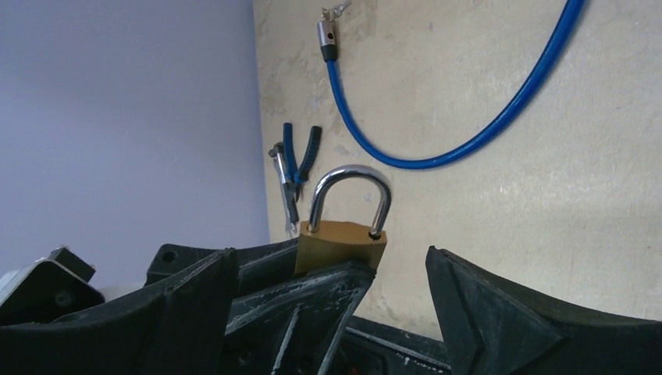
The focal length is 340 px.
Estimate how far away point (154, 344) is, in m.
0.08
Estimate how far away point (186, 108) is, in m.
0.70
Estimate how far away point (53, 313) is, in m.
0.16
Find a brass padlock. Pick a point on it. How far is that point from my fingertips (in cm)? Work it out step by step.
Where the fingertips would meet: pixel (332, 252), depth ≈ 14.8 cm
Brass padlock: pixel (336, 242), depth ≈ 13.8 cm
Forward = object depth - fingertip depth = 13.8 - 14.8 = -1.0 cm
Right of the fingertips ≈ 0.2 cm
Down from the fingertips ≈ -0.6 cm
Straight-line distance = √(forward² + right² + down²) = √((-1.0)² + 0.2² + (-0.6)²) = 1.2 cm
